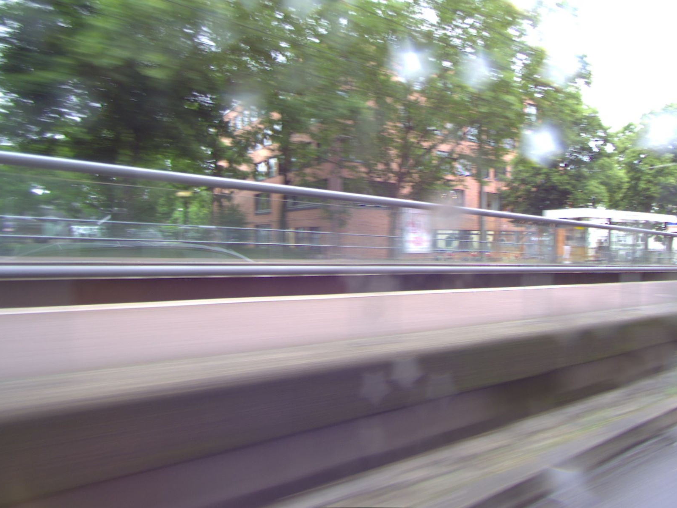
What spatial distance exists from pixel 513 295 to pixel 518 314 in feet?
5.63

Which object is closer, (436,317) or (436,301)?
(436,317)

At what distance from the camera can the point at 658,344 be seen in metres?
4.78

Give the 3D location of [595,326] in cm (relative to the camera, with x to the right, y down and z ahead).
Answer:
(244, 66, 378)

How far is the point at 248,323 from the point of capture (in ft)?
11.5

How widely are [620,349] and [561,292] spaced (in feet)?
8.70

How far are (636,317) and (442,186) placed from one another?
23.4m

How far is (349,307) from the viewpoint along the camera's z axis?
173 inches

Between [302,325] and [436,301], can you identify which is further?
[436,301]

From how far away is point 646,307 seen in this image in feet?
16.4

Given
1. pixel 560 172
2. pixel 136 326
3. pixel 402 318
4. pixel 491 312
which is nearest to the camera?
pixel 136 326

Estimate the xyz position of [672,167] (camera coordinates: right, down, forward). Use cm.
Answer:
(3010, -752, 3563)

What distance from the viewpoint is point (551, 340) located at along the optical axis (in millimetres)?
3392

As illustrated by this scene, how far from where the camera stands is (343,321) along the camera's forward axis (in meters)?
3.67

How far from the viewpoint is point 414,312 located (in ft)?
13.8

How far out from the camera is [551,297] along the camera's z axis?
563 centimetres

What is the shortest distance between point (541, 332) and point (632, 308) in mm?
2359

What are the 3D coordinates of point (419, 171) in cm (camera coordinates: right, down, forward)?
(549, -537, 2787)

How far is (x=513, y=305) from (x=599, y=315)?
922mm

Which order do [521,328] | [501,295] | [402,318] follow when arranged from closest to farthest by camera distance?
1. [521,328]
2. [402,318]
3. [501,295]

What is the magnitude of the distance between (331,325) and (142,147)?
15843mm

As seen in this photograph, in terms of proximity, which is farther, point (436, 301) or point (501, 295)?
point (501, 295)

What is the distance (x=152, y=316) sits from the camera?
3788mm
